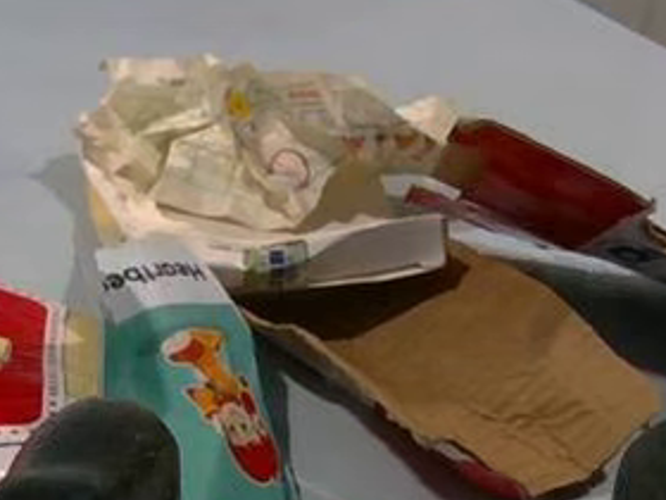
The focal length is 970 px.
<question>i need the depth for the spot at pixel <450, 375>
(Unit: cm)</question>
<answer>Maybe 27.8 centimetres.</answer>
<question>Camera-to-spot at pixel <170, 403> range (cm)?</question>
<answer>Its depth is about 22.7 centimetres.</answer>
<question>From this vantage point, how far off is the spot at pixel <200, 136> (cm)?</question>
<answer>I'd say 36.6 centimetres.</answer>
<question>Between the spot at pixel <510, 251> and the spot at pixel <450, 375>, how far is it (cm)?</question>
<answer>Roughly 11.4 centimetres.</answer>
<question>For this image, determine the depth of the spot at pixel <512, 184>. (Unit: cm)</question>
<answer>I'd estimate 30.5 centimetres.</answer>
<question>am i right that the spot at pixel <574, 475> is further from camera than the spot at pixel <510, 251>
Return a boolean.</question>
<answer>False</answer>
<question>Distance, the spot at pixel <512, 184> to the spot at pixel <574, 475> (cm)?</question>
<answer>Estimated: 9.8 centimetres.</answer>
